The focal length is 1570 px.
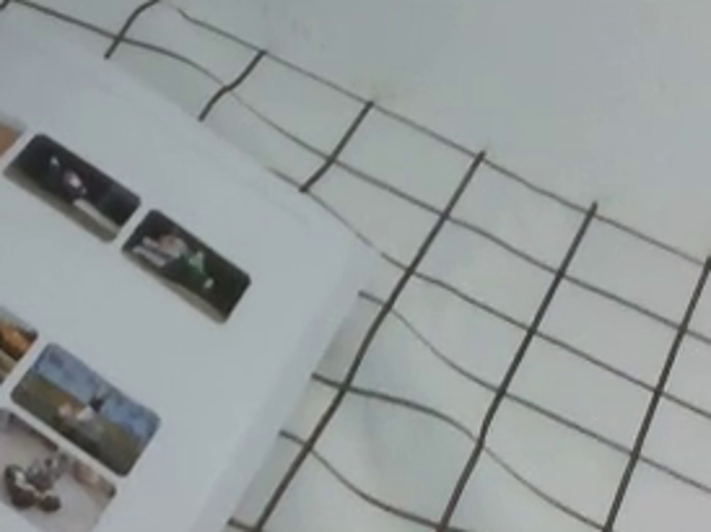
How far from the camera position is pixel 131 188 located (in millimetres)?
519

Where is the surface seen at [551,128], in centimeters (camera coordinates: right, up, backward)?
(7.5, 5.3, -63.2)

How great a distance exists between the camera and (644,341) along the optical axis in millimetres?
581

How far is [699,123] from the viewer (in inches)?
23.94

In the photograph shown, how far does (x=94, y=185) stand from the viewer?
0.511 meters

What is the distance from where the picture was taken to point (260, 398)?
48.4 centimetres

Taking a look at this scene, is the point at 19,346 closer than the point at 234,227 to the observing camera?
Yes

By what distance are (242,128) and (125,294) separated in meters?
0.139

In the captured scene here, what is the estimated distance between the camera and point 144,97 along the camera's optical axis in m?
0.556

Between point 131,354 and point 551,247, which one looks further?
point 551,247

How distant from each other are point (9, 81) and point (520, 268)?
7.78 inches

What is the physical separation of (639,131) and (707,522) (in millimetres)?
169

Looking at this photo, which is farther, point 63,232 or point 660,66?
point 660,66

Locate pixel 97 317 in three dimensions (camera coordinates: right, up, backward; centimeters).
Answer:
(-7.8, -1.5, -47.0)

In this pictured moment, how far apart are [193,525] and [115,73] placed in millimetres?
190

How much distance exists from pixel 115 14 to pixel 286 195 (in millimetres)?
130

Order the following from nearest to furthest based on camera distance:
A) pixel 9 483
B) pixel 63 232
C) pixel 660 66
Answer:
pixel 9 483 → pixel 63 232 → pixel 660 66

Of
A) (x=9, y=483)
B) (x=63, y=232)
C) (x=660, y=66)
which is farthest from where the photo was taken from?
(x=660, y=66)

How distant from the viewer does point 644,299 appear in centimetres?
60.0

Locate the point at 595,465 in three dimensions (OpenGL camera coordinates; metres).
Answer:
(0.079, -0.066, -0.521)

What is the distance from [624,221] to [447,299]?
0.104 m

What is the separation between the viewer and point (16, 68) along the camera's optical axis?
539mm

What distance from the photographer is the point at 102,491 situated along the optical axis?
428 millimetres
